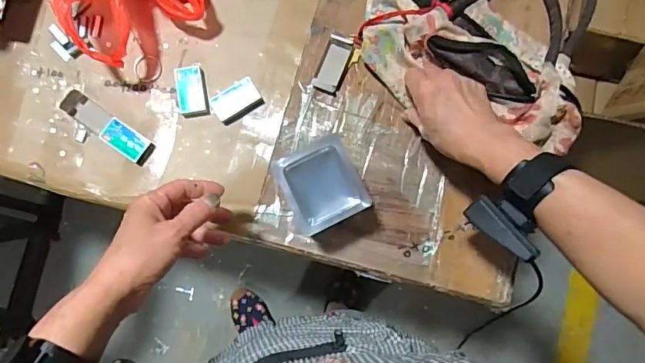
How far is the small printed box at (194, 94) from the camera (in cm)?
52.2
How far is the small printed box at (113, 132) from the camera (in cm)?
51.4
